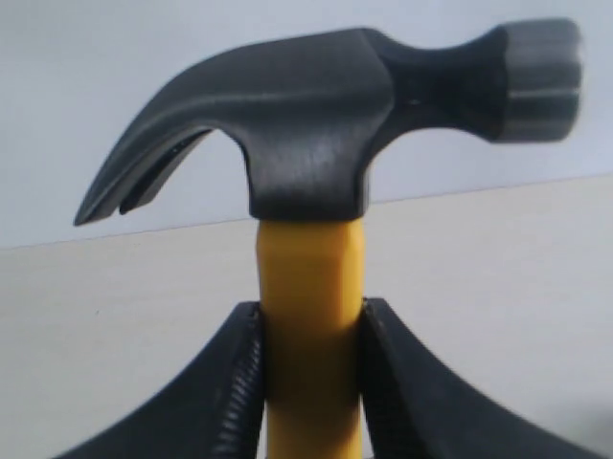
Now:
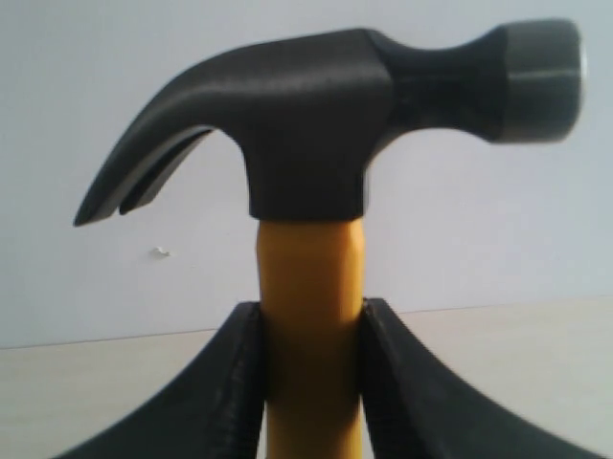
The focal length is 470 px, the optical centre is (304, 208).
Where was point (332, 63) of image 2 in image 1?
moved
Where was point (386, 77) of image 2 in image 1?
moved
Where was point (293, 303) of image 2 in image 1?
moved
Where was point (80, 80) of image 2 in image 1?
out of view
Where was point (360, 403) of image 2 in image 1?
on the gripper
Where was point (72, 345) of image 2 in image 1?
[204, 228]
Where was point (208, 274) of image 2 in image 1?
hidden
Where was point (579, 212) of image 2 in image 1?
out of view
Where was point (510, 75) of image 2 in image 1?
moved
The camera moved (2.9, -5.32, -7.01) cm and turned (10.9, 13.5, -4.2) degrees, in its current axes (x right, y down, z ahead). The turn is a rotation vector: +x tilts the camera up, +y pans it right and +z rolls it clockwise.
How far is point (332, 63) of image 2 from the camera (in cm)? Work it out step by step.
In image 1: it moved, so can't triangulate
Depth by eye ≈ 8.7 cm
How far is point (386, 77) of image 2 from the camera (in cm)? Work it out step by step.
In image 1: it moved, so can't triangulate
Depth by eye ≈ 8.5 cm
